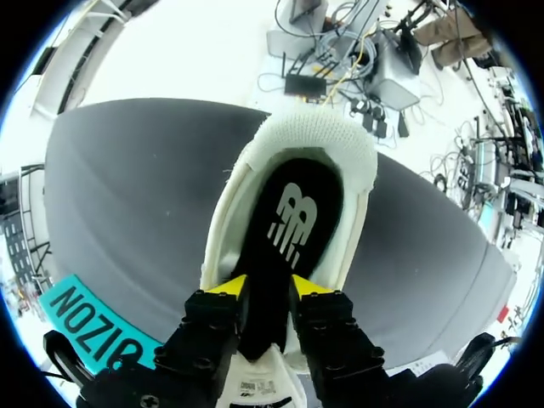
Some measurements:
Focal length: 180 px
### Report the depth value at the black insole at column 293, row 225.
5.0 inches

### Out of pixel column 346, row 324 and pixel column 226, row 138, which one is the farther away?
Pixel column 226, row 138

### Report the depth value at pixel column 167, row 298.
7.7 inches

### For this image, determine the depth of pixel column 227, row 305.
3.0 inches

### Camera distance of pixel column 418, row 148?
32.8 inches

